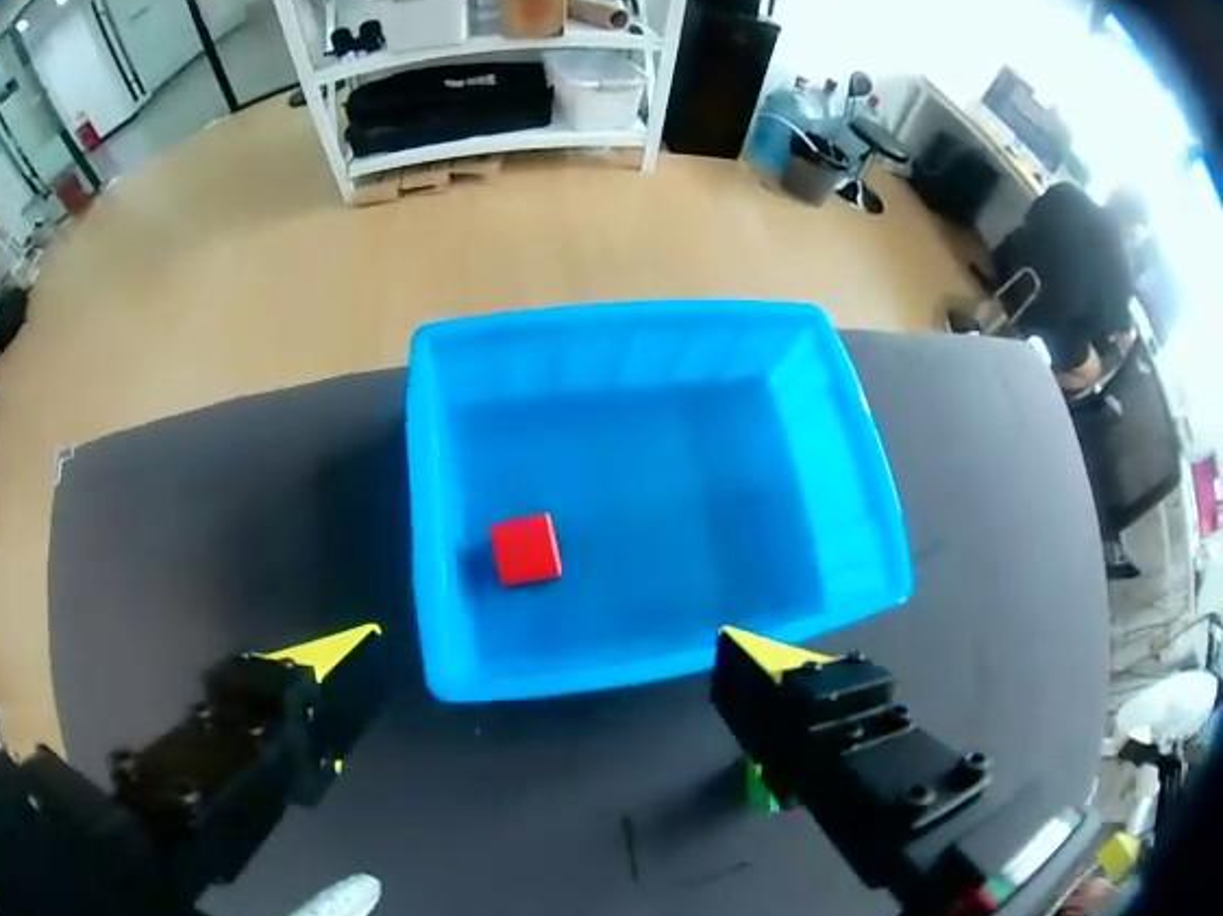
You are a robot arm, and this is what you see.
Which item needs only a narrow doorway for the arm to carry it through, the blue plastic box seen at column 693, row 440 or the red cube seen at column 523, row 542?
(a) the blue plastic box
(b) the red cube
b
If a label said the blue plastic box seen at column 693, row 440 is longer than the red cube seen at column 523, row 542, would the label be inaccurate?
(a) no
(b) yes
a
